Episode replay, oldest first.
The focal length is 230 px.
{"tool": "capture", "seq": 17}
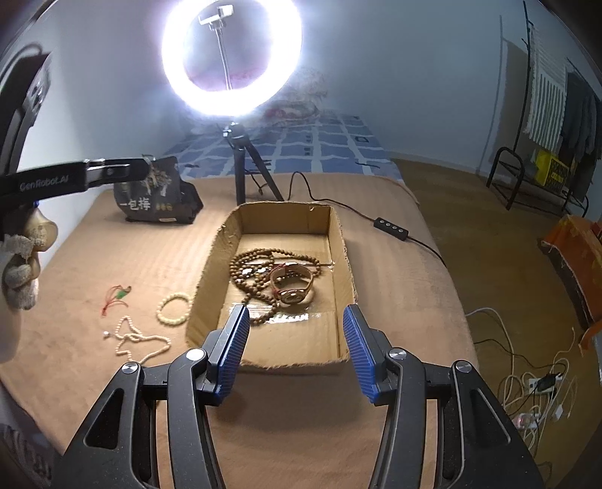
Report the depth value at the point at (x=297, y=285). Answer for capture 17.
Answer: Somewhere near 32.8 cm.
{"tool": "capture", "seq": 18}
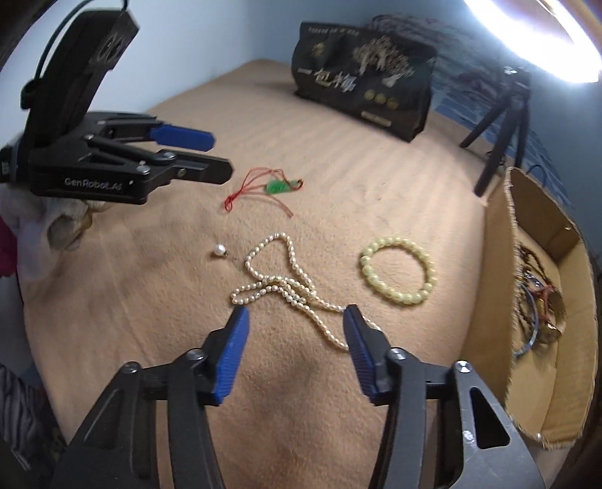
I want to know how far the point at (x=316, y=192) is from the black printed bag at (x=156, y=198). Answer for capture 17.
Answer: The distance is about 36.5 cm.
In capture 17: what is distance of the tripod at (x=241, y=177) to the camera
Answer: That's 40.3 cm.
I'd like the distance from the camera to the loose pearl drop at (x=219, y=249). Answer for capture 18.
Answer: Somewhere near 16.8 cm.
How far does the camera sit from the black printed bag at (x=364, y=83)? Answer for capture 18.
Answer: The camera is 25.9 cm from the black printed bag at (x=364, y=83).
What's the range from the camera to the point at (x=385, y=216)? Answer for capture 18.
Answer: Estimated at 19.4 cm.
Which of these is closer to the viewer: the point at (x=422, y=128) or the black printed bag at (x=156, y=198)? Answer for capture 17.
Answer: Looks like the black printed bag at (x=156, y=198).
